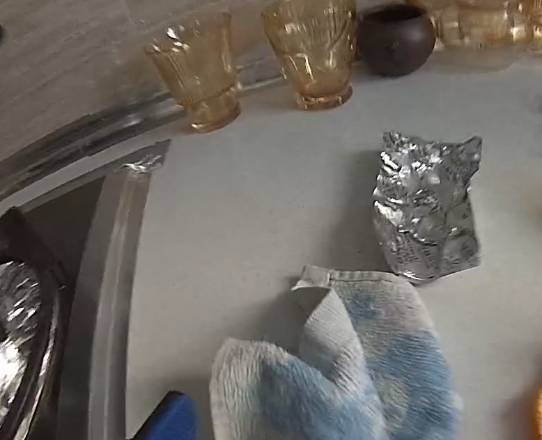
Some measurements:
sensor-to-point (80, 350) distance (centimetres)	23.3
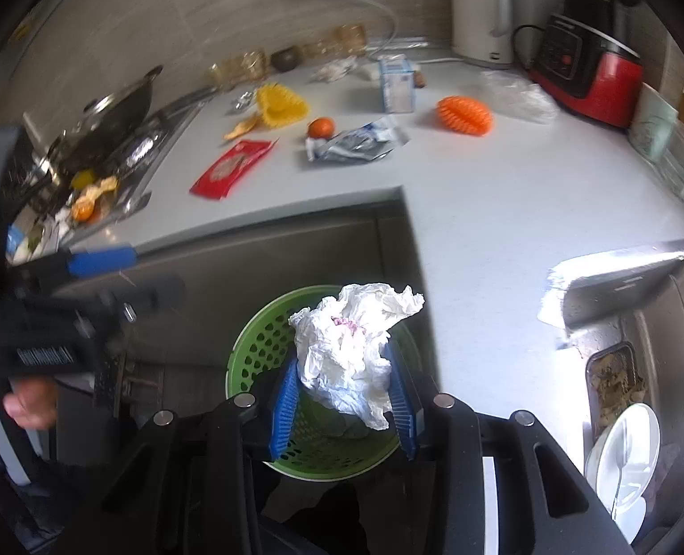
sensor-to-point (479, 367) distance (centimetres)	16.0
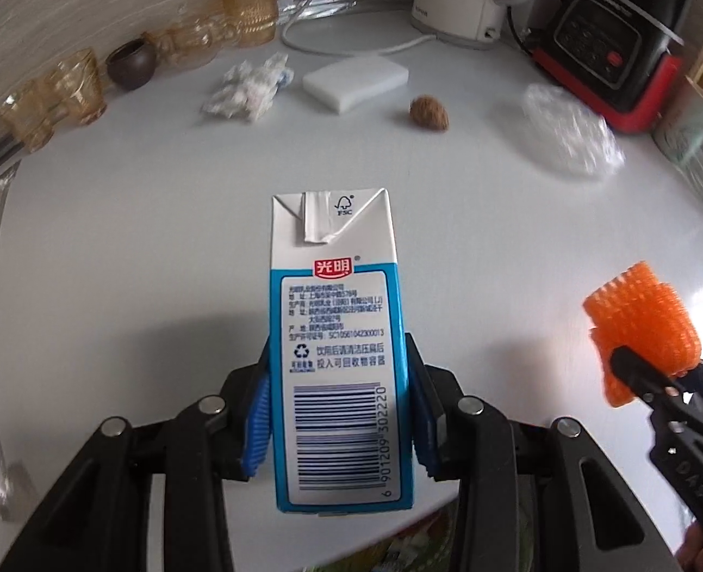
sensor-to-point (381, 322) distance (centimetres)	9.7
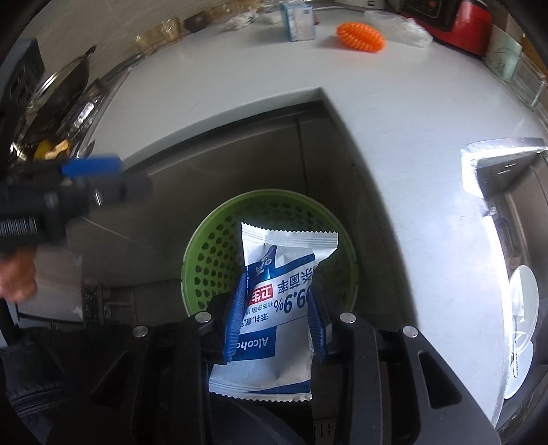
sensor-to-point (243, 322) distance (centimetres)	10.2
